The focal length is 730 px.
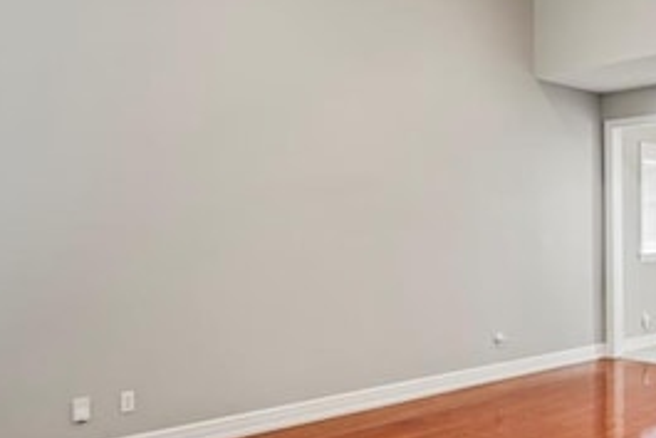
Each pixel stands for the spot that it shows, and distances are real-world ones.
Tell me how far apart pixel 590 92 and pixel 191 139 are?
442 cm

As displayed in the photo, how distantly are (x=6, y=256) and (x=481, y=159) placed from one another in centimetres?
380

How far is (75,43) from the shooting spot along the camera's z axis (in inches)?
167

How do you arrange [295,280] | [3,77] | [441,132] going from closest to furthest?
[3,77] → [295,280] → [441,132]

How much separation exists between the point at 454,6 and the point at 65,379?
4.12 m

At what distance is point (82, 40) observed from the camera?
4.27 metres

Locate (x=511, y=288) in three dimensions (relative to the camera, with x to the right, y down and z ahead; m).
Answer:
(1.68, 0.63, 6.38)

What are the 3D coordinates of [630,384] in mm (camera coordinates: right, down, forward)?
(2584, 1416, 5827)

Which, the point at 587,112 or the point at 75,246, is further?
the point at 587,112

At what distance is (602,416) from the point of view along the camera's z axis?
4.86 metres

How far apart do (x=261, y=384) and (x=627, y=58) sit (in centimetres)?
388

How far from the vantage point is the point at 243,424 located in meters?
4.73

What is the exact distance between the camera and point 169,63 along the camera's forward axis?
15.0 feet

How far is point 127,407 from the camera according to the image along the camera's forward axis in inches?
170

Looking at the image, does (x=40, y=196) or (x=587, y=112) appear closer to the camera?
(x=40, y=196)

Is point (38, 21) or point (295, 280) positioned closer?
point (38, 21)

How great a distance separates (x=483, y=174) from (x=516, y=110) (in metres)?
0.75

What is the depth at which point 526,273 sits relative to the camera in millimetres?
6516

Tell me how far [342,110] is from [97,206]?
1896 millimetres

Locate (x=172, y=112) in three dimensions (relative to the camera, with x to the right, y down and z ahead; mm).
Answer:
(-897, -622, 4554)

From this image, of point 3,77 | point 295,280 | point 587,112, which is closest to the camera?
point 3,77

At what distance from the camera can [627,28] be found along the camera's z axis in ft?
18.8

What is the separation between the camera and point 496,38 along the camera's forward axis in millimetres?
6380
